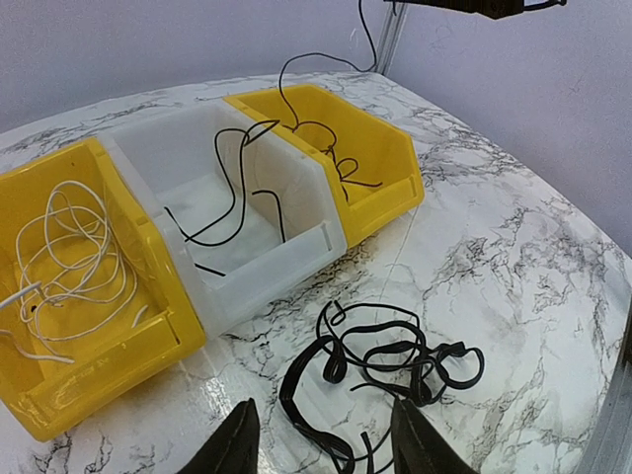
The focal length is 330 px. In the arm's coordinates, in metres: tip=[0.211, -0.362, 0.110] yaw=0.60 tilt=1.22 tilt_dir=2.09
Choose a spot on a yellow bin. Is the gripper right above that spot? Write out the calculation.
Yellow bin: pixel (49, 395)
Where the gripper would land: (289, 458)
Gap right in the image ≈ -0.127 m
Gap up in the image ≈ 0.001 m
Image right, in the arm's axes = (cos(yaw), sin(yaw)) = (cos(0.60), sin(0.60)) = (0.825, 0.565)
Image up, in the arm's axes = (-sin(yaw), cos(yaw)) = (-0.565, 0.825)
Move = gap right * image right + gap up * image up = -0.127 * (0.825, 0.565) + 0.001 * (-0.565, 0.825) = (-0.105, -0.071) m
Target = tip + move = (0.211, -0.362) + (-0.105, -0.071) = (0.106, -0.433) m
Length of the move = sqrt((-0.105)^2 + (-0.071)^2) = 0.127 m
Lined up (within 0.02 m)? 0.127 >= 0.02, so no
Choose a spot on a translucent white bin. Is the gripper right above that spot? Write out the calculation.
Translucent white bin: pixel (163, 155)
Where the gripper would land: (289, 458)
Gap right in the image ≈ -0.132 m
Gap up in the image ≈ 0.216 m
Image right, in the arm's axes = (cos(yaw), sin(yaw)) = (cos(0.60), sin(0.60)) = (0.825, 0.565)
Image up, in the arm's axes = (-sin(yaw), cos(yaw)) = (-0.565, 0.825)
Move = gap right * image right + gap up * image up = -0.132 * (0.825, 0.565) + 0.216 * (-0.565, 0.825) = (-0.231, 0.104) m
Target = tip + move = (0.211, -0.362) + (-0.231, 0.104) = (-0.020, -0.258) m
Length of the move = sqrt((-0.231)^2 + 0.104^2) = 0.253 m
Lined up (within 0.02 m)? 0.253 >= 0.02, so no
